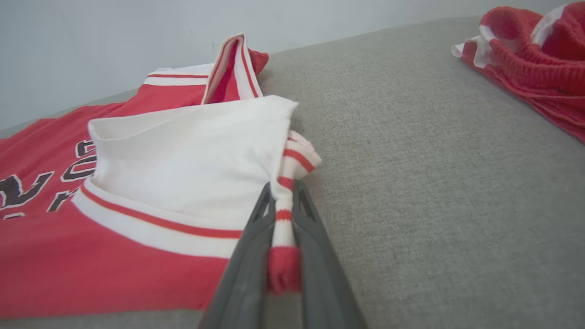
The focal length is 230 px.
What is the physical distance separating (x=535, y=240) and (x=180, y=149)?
0.658 feet

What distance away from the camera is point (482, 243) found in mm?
98

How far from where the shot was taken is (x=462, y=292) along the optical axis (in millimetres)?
87

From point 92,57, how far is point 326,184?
0.641m

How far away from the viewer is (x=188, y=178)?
142 millimetres

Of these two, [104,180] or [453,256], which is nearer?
[453,256]

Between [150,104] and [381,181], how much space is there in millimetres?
242

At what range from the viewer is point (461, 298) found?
0.281ft

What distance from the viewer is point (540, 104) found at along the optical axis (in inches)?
5.75

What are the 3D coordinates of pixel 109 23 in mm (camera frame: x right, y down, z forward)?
(-373, -287, 469)

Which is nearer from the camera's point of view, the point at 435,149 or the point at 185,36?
the point at 435,149

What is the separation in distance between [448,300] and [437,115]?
12.3 cm

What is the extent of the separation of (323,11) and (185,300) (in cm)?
54.2

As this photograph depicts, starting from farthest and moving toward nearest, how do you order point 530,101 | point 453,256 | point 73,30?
point 73,30 > point 530,101 > point 453,256

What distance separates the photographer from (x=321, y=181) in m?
0.136

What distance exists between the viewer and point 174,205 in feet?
0.437

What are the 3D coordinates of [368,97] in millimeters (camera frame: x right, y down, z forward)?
(63, -55, 191)

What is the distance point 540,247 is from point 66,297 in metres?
0.229

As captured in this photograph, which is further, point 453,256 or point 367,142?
point 367,142

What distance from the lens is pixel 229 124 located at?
15.5cm

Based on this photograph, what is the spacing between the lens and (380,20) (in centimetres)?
49.0

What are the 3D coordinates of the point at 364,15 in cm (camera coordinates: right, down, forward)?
(14.8, -30.6, 48.4)

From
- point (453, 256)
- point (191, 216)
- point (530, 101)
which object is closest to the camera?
point (453, 256)
